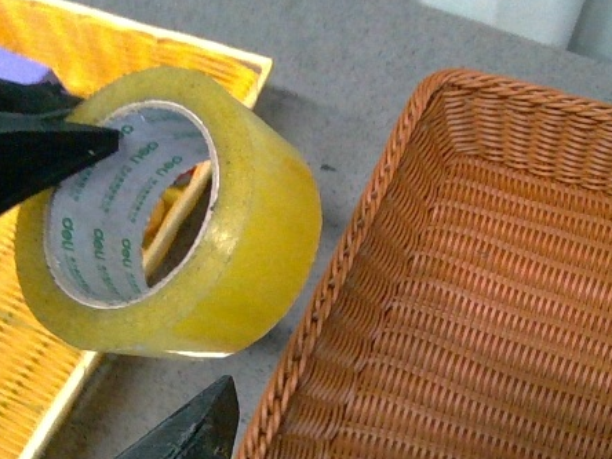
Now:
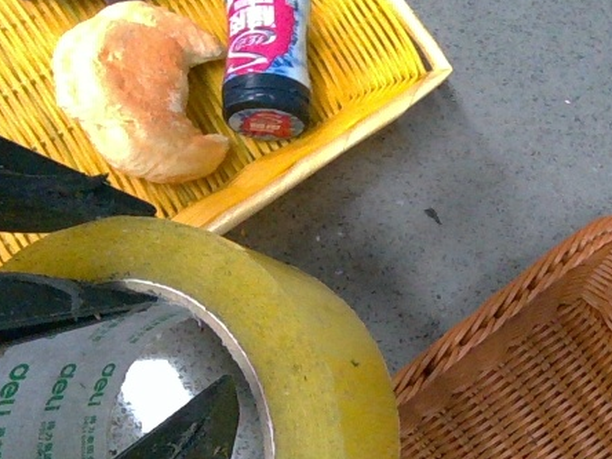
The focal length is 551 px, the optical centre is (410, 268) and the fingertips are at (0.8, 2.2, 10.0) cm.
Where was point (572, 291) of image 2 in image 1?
[448, 152]
